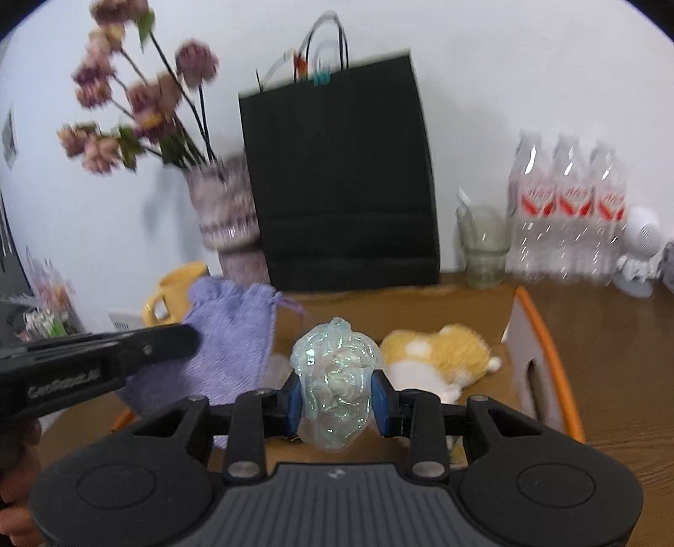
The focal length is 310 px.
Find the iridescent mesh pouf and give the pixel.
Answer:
[335,379]

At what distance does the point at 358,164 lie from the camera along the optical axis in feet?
1.183

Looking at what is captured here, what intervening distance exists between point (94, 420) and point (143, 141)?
443 millimetres

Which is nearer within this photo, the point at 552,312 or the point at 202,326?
the point at 202,326

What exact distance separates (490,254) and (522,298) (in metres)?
0.168

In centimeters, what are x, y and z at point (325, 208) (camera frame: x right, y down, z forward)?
(-1.7, -12.8, 40.7)

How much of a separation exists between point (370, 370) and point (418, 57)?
17.89 inches

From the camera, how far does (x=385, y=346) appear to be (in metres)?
0.273

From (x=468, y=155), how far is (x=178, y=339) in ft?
1.459

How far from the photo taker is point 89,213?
0.787 meters

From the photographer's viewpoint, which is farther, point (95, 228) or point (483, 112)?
point (95, 228)

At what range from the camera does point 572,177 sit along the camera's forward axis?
0.318m

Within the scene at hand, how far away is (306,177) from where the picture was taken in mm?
394

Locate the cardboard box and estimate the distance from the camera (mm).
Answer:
(544, 333), 211 mm

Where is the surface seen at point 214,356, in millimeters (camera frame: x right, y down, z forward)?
(-78, 33, 186)

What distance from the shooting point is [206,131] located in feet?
1.258

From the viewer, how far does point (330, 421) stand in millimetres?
124

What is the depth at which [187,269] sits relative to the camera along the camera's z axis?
51.6 cm

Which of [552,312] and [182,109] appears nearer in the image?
[552,312]
